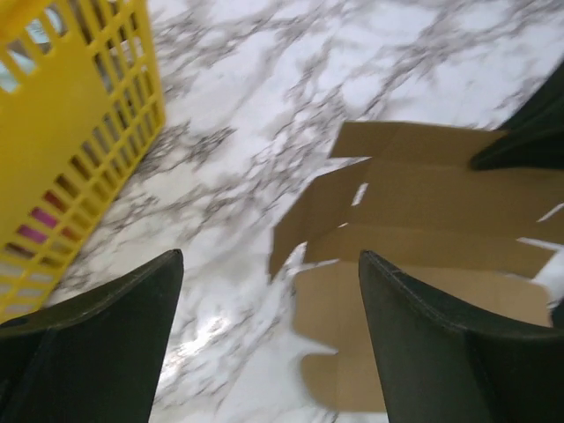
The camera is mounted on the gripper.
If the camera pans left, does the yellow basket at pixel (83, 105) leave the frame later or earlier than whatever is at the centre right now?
later
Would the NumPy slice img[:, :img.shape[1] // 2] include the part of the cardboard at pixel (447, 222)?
no
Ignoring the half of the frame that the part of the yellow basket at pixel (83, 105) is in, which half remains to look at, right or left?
right
